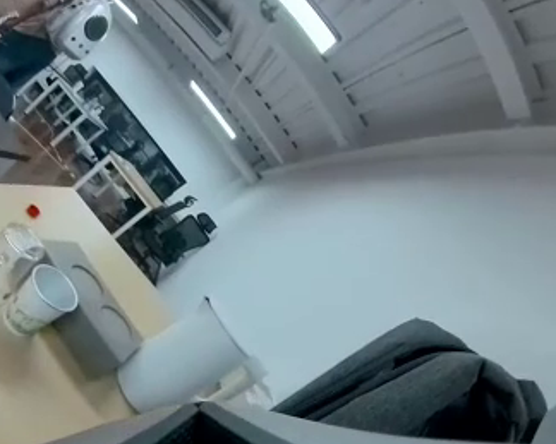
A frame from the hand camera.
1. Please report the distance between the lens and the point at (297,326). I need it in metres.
About 1.134 metres.
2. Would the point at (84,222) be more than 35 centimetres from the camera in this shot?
Yes.
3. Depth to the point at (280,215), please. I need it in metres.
About 2.623 metres.
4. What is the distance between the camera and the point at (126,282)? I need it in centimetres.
About 65.1 centimetres.
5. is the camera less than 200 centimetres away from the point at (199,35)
No.
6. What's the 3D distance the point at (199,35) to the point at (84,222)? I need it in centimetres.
About 370.9 centimetres.
